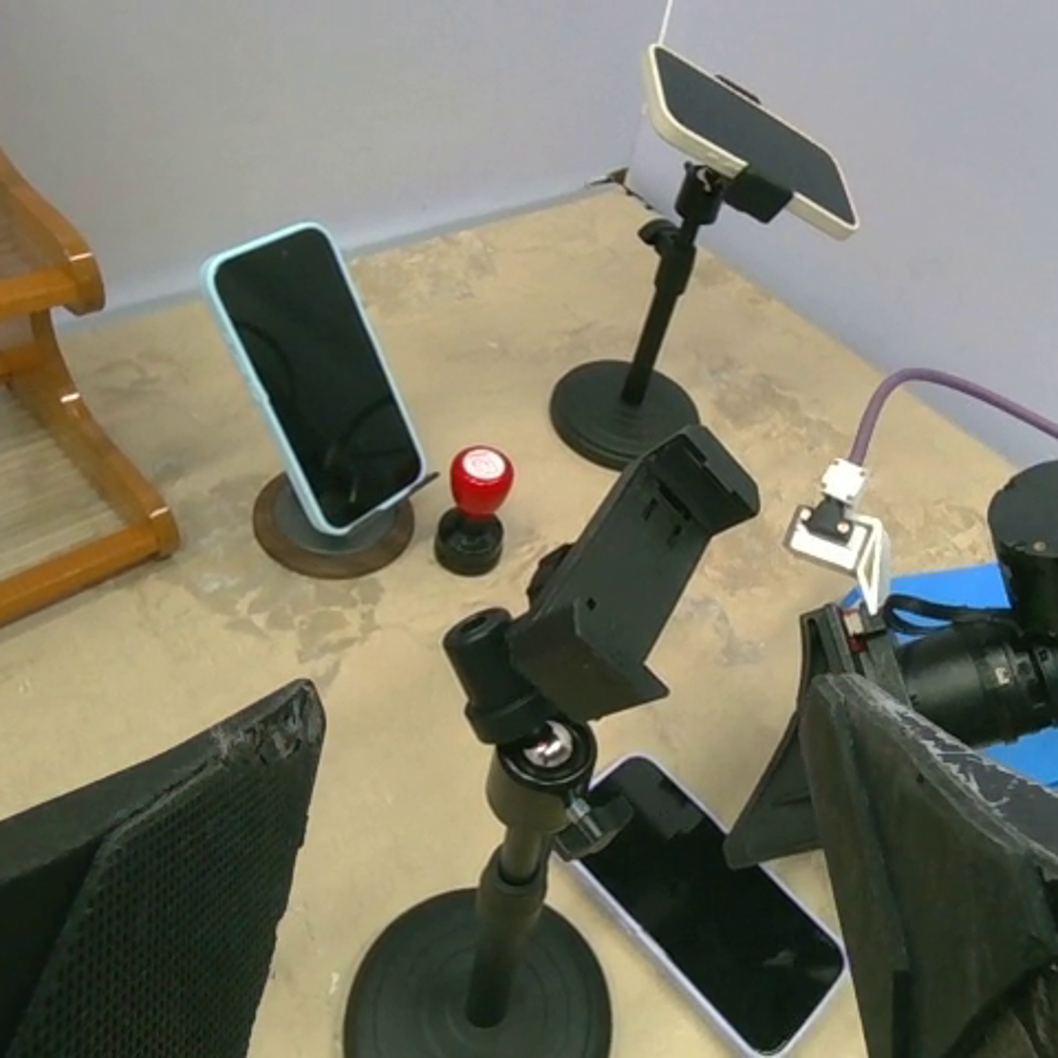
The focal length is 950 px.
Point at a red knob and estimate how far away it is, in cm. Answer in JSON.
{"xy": [483, 468], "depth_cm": 52.6}
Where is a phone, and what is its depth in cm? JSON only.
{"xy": [289, 309], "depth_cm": 46.6}
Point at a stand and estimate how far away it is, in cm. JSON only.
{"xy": [327, 556], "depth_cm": 54.4}
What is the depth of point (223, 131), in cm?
64.4
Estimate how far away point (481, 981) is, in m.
0.35
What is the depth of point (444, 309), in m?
0.75
